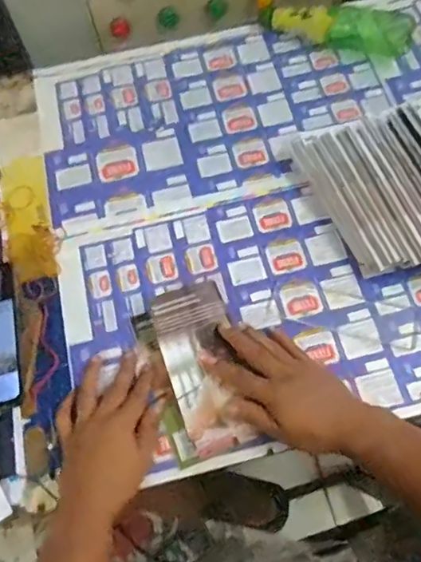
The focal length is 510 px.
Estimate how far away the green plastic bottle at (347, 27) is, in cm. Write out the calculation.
Opposite edges: (258, 15), (411, 37)
Real span ≈ 22.0 cm
Span in the image = √((411 - 258)² + (37 - 15)²) = 155 px
Depth = focal length × real span / span in the image = 510 × 22.0 / 155 = 72.4 cm
